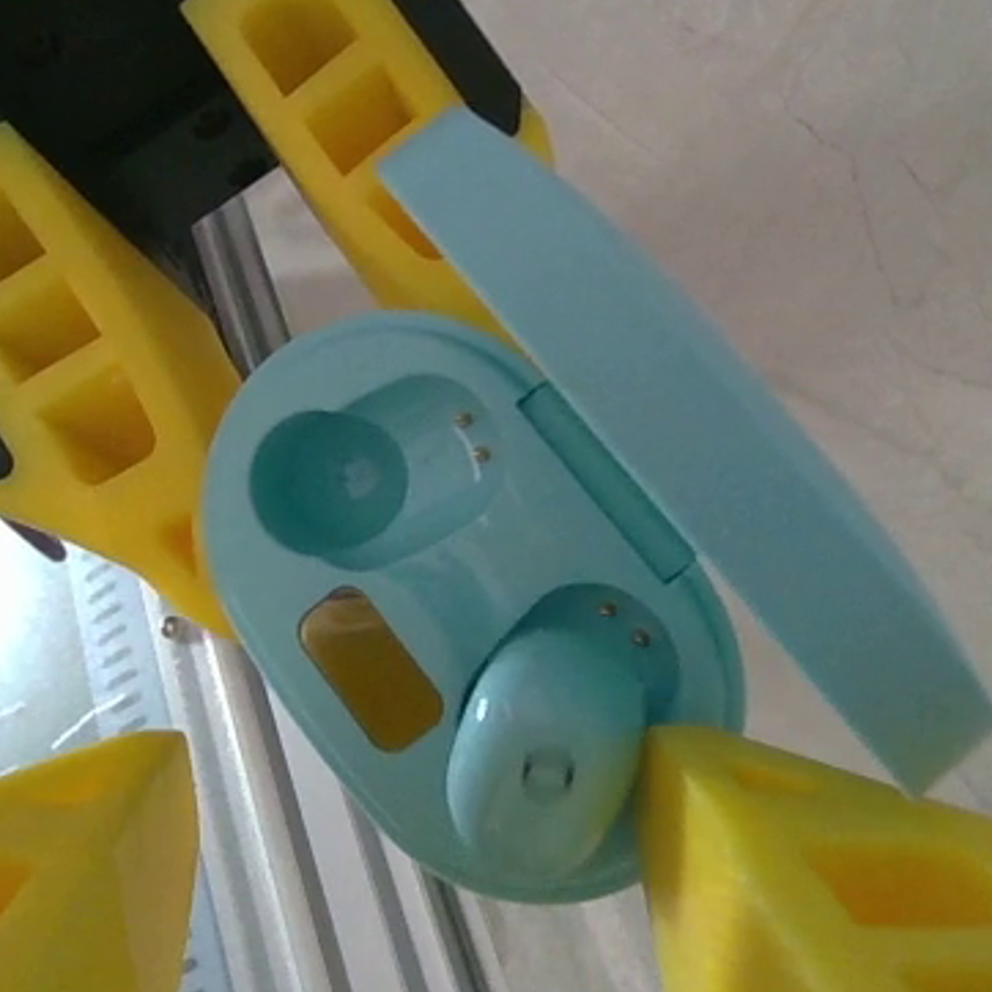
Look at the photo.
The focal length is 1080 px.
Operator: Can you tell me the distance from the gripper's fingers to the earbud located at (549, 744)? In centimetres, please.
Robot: 1.4 centimetres
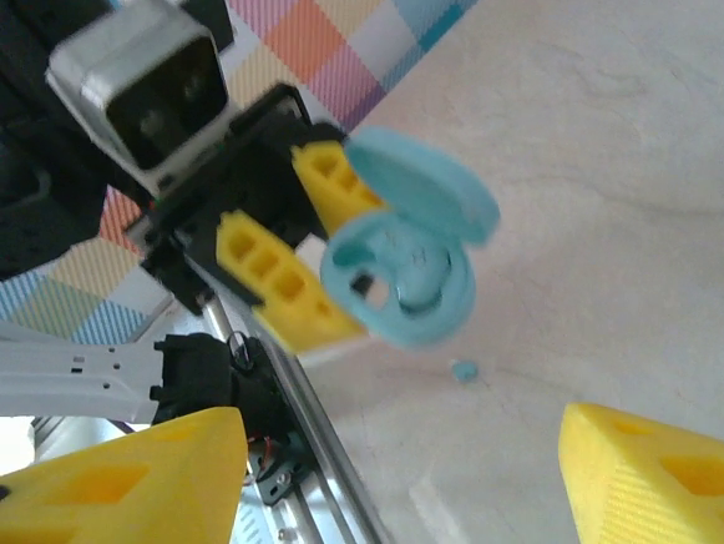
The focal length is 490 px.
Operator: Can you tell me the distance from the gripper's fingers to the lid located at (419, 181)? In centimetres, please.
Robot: 7.7 centimetres
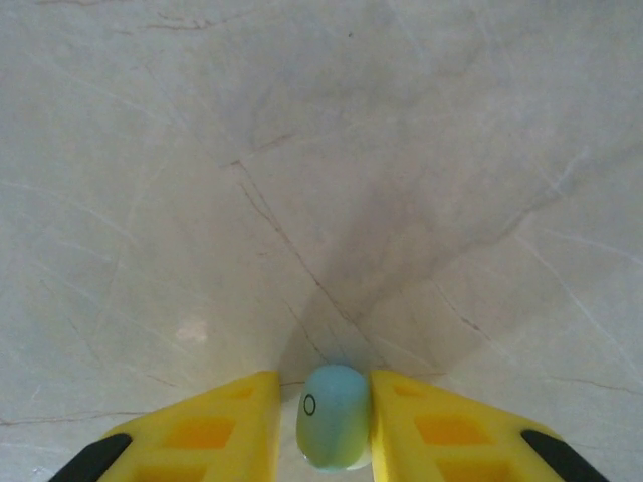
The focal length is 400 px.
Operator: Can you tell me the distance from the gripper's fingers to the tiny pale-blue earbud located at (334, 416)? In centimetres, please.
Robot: 1.3 centimetres
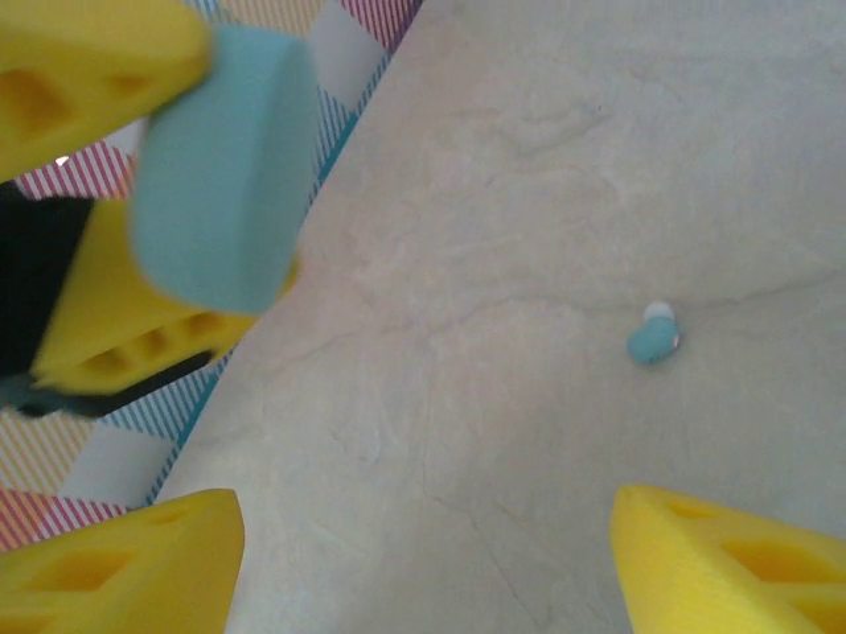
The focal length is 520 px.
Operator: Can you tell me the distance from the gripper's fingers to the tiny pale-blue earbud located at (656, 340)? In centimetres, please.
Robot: 15.8 centimetres
